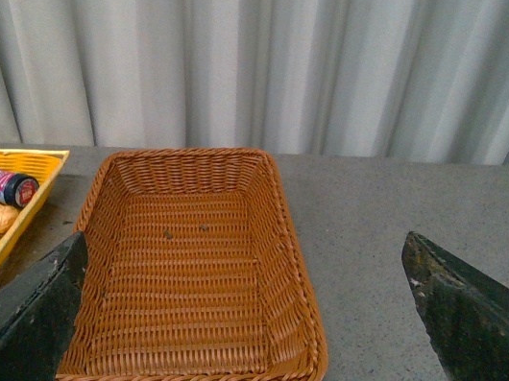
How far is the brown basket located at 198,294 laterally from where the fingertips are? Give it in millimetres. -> 17 millimetres to the left or so.
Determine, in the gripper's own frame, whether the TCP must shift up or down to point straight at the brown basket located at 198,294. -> It's down.
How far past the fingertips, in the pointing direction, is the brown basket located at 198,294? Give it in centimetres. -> The brown basket located at 198,294 is 19.9 centimetres ahead.
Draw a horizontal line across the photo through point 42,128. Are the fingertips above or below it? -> In the photo, the fingertips are below point 42,128.
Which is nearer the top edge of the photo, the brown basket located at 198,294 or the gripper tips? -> The gripper tips are closer to the top edge than the brown basket located at 198,294.
